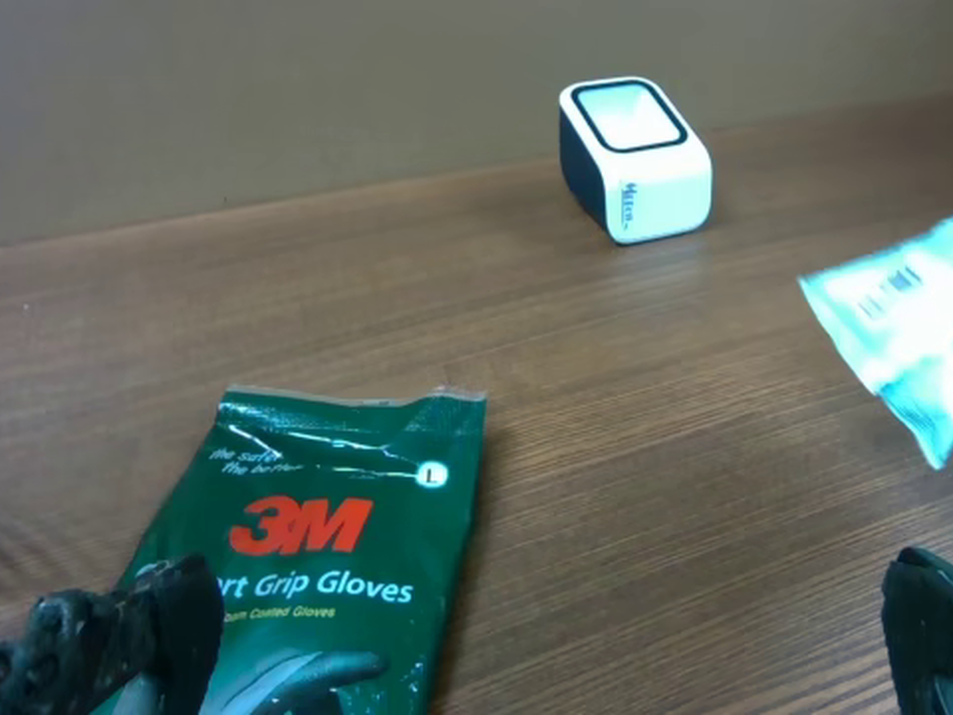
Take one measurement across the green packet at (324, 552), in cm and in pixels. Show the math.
Physical span ≈ 13.7 cm
Opposite edges: (138, 549), (462, 555)
Span in pixels = sqrt((462 - 138)^2 + (555 - 549)^2) = 324 px
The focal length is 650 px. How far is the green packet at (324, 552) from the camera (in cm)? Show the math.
Depth = focal length * physical span / span in pixels = 650 * 13.7 / 324 = 27.5 cm
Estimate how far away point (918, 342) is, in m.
0.238
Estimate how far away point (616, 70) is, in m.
0.606
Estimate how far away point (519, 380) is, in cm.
36.5
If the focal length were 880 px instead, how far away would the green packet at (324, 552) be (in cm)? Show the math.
Depth = focal length * physical span / span in pixels = 880 * 13.7 / 324 = 37.2 cm
